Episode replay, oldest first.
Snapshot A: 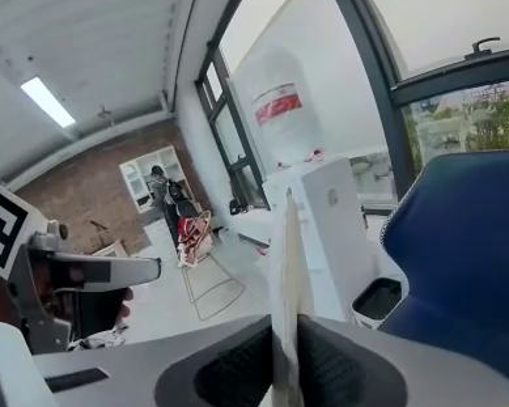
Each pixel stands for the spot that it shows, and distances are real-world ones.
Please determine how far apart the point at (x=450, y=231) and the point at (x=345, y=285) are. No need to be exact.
59cm
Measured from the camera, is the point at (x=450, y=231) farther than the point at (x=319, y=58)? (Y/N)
N
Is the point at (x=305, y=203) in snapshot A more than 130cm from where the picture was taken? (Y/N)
N
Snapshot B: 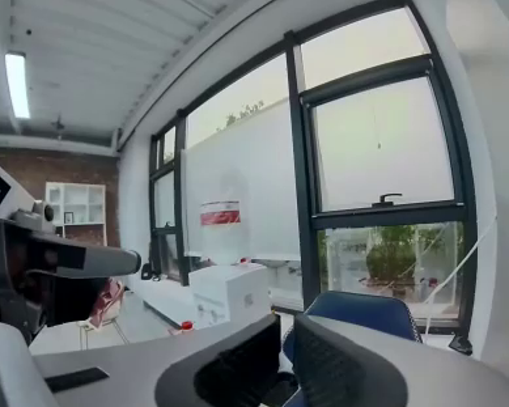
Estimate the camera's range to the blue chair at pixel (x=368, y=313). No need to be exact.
48cm
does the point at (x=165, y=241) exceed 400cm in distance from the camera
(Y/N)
N
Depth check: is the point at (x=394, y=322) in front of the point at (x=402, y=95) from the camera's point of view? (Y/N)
Y
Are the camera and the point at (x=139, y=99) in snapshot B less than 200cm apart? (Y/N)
N
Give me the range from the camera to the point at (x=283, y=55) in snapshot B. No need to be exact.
158cm
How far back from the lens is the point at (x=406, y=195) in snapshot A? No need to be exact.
42cm
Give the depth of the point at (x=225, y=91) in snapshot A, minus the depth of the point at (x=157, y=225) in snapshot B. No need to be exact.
-74cm
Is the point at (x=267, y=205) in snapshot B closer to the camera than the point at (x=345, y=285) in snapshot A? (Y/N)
N
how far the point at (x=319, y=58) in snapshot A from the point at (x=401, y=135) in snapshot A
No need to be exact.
76cm
